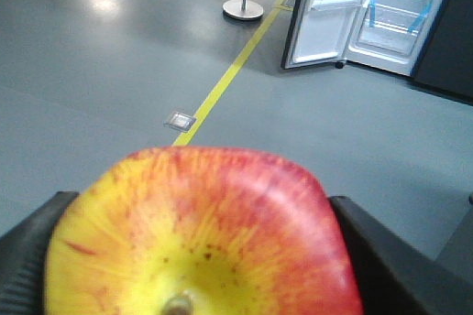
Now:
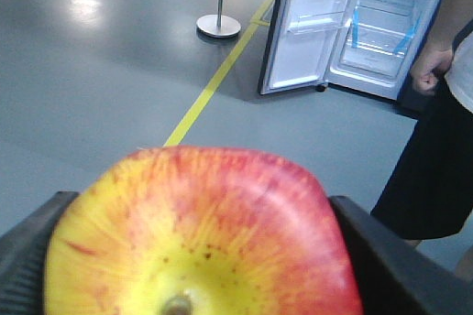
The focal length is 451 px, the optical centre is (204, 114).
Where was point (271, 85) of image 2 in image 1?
[295, 60]
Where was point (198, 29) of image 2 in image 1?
[224, 12]
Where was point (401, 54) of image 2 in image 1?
[415, 32]
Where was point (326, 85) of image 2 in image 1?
[345, 62]
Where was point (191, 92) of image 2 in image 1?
[219, 67]
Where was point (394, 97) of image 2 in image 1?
[408, 73]
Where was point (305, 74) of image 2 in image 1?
[326, 50]
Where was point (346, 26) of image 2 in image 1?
[365, 6]
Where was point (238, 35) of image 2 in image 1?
[262, 18]
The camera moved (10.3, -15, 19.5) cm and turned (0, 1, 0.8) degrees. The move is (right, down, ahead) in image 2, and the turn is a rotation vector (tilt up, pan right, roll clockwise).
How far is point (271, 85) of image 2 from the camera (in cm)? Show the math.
Match in image 1: (295, 60)
Lens distortion: small
Corrected for the turn = (295, 60) rotated by (0, -1, -0.8) degrees = (286, 59)
Shift in y = 59 - 85 = -26 px
Pixels from centre = 59 - 114 = -55 px
Depth = (focal length × move down - pixels from centre × move ahead) / shift = (451 × (-15) - (-55) × 19.5) / (-26) = (-6765 - (-1072.5)) / (-26) = -5692.5 / (-26) = 218.9 cm
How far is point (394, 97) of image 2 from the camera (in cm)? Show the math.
Match in image 1: (408, 73)
Lens distortion: small
Corrected for the turn = (408, 73) rotated by (0, -1, -0.8) degrees = (398, 71)
Shift in y = 71 - 97 = -26 px
Pixels from centre = 71 - 114 = -43 px
Depth = (focal length × move down - pixels from centre × move ahead) / shift = (451 × (-15) - (-43) × 19.5) / (-26) = (-6765 - (-838.5)) / (-26) = -5926.5 / (-26) = 227.9 cm
